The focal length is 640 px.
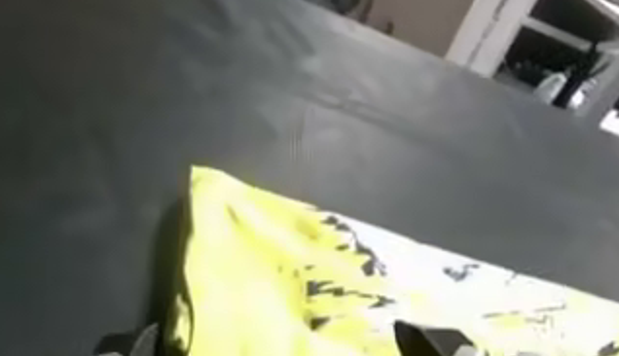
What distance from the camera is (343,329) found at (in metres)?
0.26

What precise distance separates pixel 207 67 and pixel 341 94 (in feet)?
0.35

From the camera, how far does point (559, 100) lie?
98.83 inches

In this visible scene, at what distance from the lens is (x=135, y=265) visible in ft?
0.83

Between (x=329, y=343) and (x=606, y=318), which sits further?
(x=606, y=318)

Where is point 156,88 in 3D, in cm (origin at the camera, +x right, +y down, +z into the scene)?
(-9.2, -5.3, 37.4)

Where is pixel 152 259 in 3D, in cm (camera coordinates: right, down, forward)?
(-6.5, 3.4, 25.9)

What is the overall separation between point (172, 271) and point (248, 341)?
0.04 m

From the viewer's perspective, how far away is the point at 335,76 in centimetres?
50.0

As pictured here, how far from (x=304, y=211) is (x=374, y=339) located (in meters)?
0.07

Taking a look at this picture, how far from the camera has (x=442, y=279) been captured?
1.010 ft

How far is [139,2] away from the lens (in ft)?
1.52

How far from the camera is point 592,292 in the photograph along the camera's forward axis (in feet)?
1.30

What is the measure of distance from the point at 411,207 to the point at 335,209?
2.31 inches

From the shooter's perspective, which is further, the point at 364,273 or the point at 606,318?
the point at 606,318

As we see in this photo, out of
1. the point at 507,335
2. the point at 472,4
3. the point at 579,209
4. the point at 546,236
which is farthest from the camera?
the point at 472,4

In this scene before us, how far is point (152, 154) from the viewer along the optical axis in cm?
31.8

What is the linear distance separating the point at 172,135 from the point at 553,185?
30.5cm

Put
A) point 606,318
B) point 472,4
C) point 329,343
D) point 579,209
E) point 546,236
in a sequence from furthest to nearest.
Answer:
point 472,4 → point 579,209 → point 546,236 → point 606,318 → point 329,343

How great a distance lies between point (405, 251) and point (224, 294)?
0.352 feet

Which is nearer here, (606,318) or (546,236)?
(606,318)

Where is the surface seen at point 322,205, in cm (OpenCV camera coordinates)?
(0.6, 1.5, 34.8)

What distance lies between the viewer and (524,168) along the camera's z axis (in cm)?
50.6
